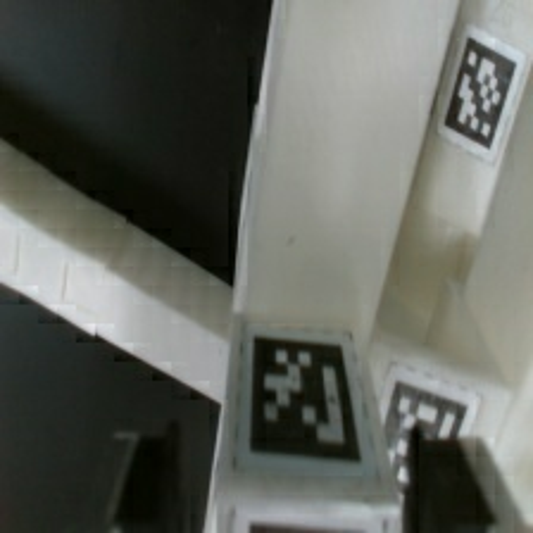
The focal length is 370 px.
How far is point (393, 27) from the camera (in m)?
0.07
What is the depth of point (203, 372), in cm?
17.8
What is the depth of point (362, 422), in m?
0.08
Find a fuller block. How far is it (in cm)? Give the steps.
Position in the image: (303, 446)
Edge pixels: (222, 427), (379, 427)
Apparent size = 379 - 222 = 157 px
Real size: about 3.1 cm
Distance from the camera = focal length * real size / apparent size = 370 * 3.1 / 157 = 7.3 cm
